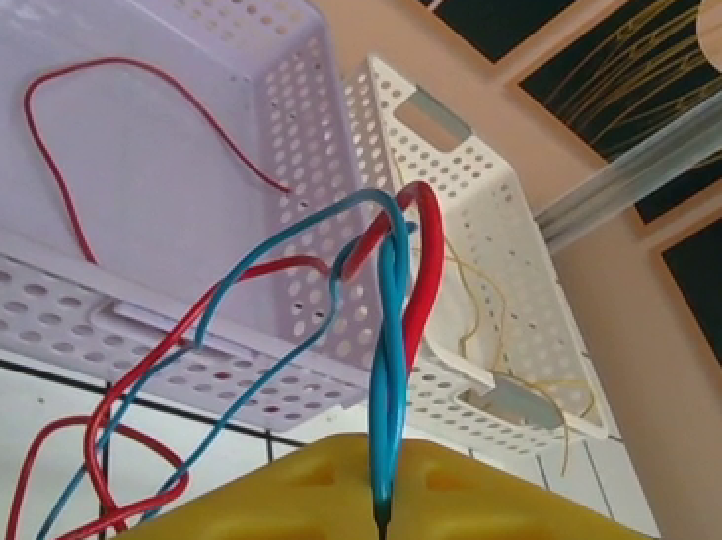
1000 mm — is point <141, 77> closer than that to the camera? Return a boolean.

True

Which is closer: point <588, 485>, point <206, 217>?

point <206, 217>

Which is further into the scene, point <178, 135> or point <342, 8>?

point <342, 8>

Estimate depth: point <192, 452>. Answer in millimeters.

391

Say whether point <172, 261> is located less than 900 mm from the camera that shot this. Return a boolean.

True

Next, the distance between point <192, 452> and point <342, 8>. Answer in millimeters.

457

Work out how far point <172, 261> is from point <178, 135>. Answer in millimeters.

107

